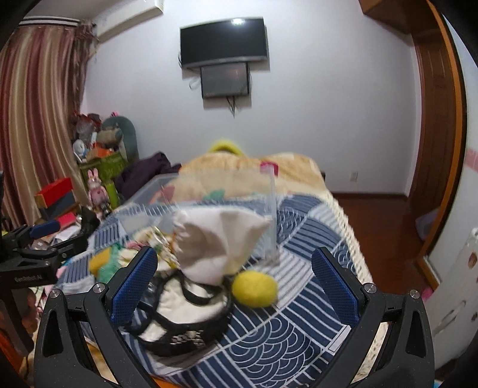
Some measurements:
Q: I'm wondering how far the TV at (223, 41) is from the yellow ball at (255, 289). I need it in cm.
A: 165.0 centimeters
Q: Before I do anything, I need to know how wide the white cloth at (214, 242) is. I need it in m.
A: 0.091 meters
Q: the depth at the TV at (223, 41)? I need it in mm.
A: 1089 millimeters
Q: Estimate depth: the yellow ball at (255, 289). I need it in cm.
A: 16.3 centimeters
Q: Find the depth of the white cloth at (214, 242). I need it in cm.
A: 18.1 centimeters
